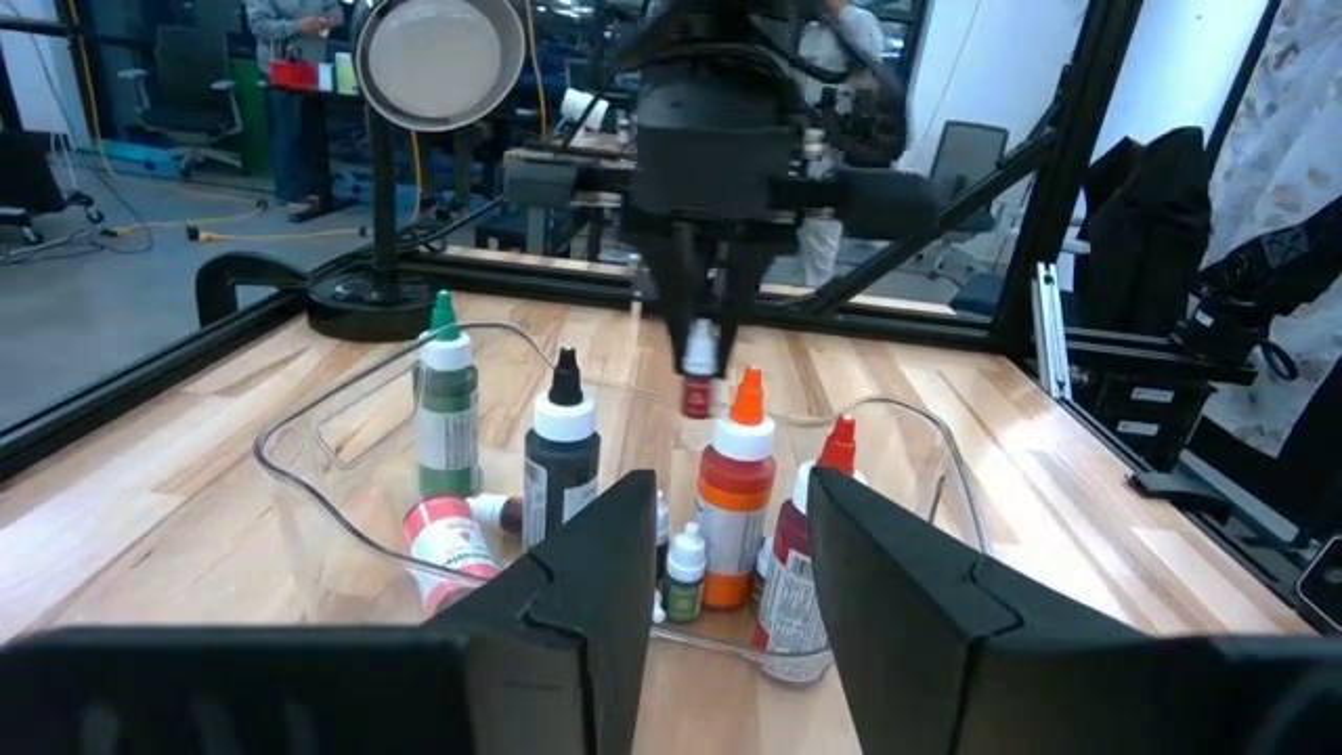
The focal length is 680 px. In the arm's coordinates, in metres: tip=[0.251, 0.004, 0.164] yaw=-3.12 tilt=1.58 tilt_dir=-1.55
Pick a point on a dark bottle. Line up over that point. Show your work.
Dark bottle: pixel (563, 445)
Going straight down, the gripper lands: below the picture
Error right in the picture ≈ -0.052 m
Error up in the picture ≈ 0.178 m
Picture right, in the arm's axes = (cos(yaw), sin(yaw)) = (cos(-3.12), sin(-3.12)) = (-1.000, -0.022)
Picture up, in the arm's axes = (-sin(yaw), cos(yaw)) = (0.022, -1.000)
Move = error right × picture right + error up × picture up = -0.052 × (-1.000, -0.022) + 0.178 × (0.022, -1.000) = (0.056, -0.177) m
New position = tip + move = (0.251, 0.004) + (0.056, -0.177) = (0.307, -0.173) m
Length of the move = √(0.056² + (-0.177)²) = 0.186 m
Lined up already (within 0.02 m)? 0.186 ≥ 0.02, so no
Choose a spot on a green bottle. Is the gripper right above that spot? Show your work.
Green bottle: pixel (443, 393)
Going straight down, the gripper lands: below the picture
Error right in the picture ≈ -0.128 m
Error up in the picture ≈ 0.245 m
Picture right, in the arm's axes = (cos(yaw), sin(yaw)) = (cos(-3.12), sin(-3.12)) = (-1.000, -0.022)
Picture up, in the arm's axes = (-sin(yaw), cos(yaw)) = (0.022, -1.000)
Move = error right × picture right + error up × picture up = -0.128 × (-1.000, -0.022) + 0.245 × (0.022, -1.000) = (0.133, -0.242) m
New position = tip + move = (0.251, 0.004) + (0.133, -0.242) = (0.384, -0.238) m
Length of the move = √(0.133² + (-0.242)²) = 0.276 m
Lined up (within 0.02 m)? 0.276 ≥ 0.02, so no
